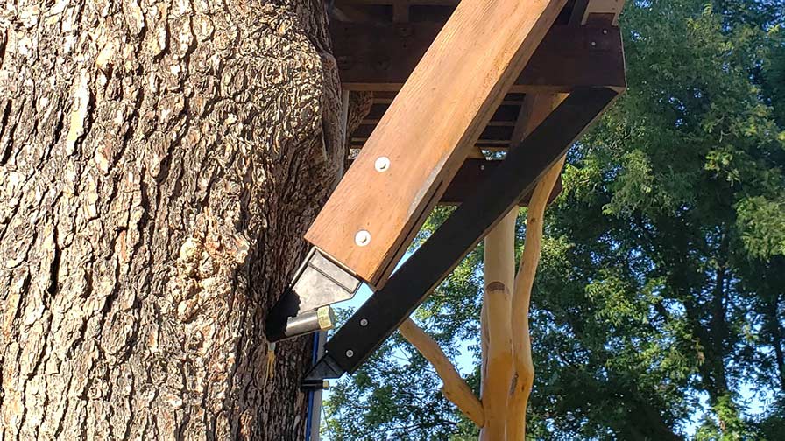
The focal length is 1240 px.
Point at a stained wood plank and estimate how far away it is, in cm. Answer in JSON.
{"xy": [541, 73], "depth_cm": 403.3}
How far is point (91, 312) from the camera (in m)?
2.709
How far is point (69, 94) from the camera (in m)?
2.821
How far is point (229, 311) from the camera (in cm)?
281.9
